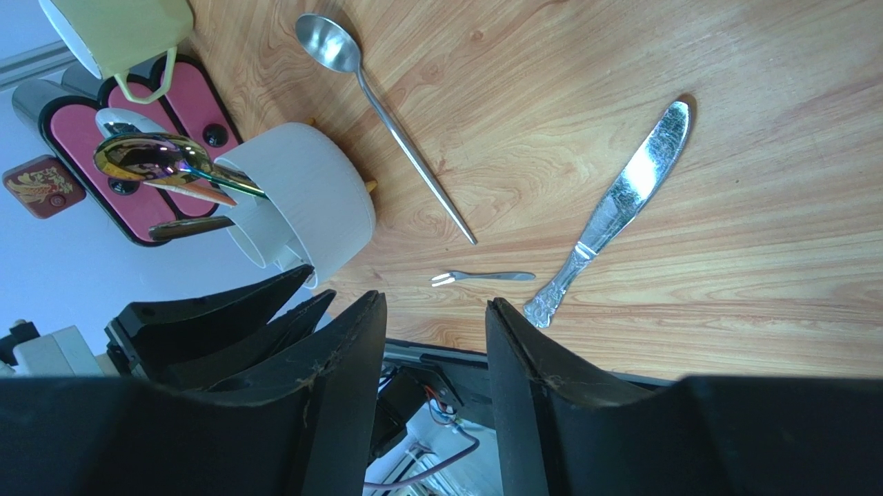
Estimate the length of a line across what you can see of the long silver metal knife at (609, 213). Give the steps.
True span ≈ 1.9 cm
Edges: (597, 204), (625, 225)
Span in the image = sqrt((625 - 597)^2 + (225 - 204)^2) = 35 px
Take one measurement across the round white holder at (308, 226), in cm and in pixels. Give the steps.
True span ≈ 13.9 cm
Edges: (251, 139), (337, 269)
Span in the image = sqrt((337 - 251)^2 + (269 - 139)^2) = 156 px
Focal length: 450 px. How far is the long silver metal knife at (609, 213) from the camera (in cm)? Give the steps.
Distance = focal length * true span / span in the image = 450 * 1.9 / 35 = 24.4 cm
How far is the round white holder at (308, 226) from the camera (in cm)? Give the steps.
Distance = focal length * true span / span in the image = 450 * 13.9 / 156 = 40.1 cm
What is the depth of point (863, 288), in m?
0.189
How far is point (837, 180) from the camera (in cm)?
17.2
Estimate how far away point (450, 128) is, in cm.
30.8
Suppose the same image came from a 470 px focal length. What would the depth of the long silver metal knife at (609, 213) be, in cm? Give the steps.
Distance = focal length * true span / span in the image = 470 * 1.9 / 35 = 25.5 cm
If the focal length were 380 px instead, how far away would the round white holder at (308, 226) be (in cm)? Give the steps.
Distance = focal length * true span / span in the image = 380 * 13.9 / 156 = 33.9 cm
